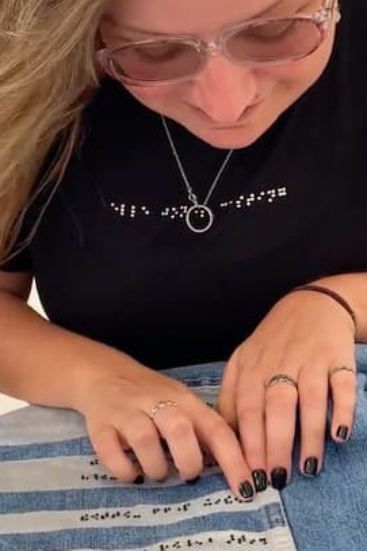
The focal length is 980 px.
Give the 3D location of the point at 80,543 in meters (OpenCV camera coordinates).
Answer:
(-0.07, 0.19, 0.69)

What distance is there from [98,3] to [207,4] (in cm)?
8

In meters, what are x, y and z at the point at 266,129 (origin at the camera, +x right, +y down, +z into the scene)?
(0.07, -0.13, 0.89)

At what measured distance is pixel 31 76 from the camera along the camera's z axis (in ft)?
2.66

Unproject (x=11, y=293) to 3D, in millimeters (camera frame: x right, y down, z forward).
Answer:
(-182, 19, 1041)

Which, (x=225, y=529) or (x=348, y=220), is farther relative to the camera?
(x=348, y=220)

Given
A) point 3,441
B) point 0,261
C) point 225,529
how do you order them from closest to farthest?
point 225,529 < point 3,441 < point 0,261

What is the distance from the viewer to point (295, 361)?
31.2 inches

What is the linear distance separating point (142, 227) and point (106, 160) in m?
0.07

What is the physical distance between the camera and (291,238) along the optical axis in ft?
3.08

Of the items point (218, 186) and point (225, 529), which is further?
point (218, 186)

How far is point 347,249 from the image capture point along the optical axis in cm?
97

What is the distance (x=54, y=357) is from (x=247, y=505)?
274mm

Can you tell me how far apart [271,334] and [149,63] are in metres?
0.25

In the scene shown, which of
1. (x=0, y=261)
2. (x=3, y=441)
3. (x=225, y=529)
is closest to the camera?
(x=225, y=529)

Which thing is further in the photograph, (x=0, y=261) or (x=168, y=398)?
(x=0, y=261)

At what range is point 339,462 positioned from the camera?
0.72 m

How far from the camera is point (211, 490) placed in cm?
73

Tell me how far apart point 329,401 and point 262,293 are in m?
0.22

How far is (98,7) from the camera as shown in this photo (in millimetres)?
736

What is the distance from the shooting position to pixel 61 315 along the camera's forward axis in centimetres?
100

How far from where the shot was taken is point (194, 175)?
0.93 meters

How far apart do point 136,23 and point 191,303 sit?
0.30 m
